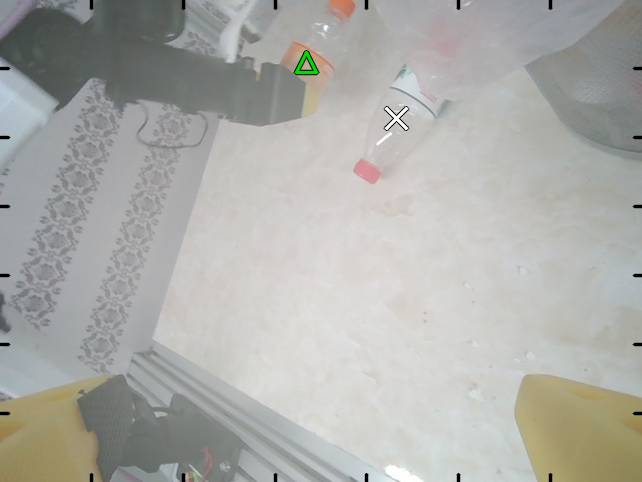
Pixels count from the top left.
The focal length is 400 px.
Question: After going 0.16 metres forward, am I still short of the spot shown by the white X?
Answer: yes

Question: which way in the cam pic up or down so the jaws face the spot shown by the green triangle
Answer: up

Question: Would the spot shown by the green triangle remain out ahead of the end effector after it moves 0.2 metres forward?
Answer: yes

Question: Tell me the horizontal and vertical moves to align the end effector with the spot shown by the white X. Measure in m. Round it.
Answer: 0.09 to the right / 0.01 up

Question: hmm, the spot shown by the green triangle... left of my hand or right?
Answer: left

